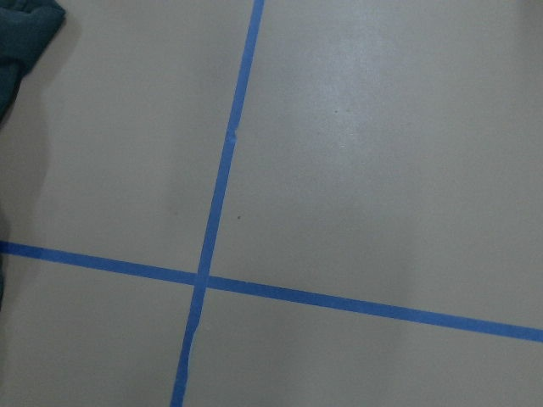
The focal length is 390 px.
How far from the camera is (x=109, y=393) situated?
1.015 feet

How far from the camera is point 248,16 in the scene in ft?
1.239

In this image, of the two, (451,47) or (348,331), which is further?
(451,47)

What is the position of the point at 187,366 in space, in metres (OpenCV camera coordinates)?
(-0.068, 0.131, 0.313)

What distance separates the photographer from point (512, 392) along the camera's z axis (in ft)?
1.005

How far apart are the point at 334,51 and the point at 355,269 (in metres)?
0.203

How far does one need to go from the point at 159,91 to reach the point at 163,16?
79mm

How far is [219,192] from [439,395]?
9.51 inches

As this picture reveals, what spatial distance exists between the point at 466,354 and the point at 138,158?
0.320 m

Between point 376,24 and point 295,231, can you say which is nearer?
point 295,231

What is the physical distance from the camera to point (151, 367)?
1.027 ft

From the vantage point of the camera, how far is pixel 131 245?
1.094 feet

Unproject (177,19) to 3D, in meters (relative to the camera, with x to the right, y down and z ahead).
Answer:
(-0.092, -0.177, 0.378)

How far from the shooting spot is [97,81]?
1.200ft

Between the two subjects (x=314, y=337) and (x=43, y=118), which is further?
(x=43, y=118)

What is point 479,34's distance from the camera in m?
0.371

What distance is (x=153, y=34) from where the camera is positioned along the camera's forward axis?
1.232 ft

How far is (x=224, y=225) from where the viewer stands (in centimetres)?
33.6

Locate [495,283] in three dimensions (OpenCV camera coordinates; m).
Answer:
(0.185, 0.067, 0.324)

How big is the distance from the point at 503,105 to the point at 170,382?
37.4 centimetres
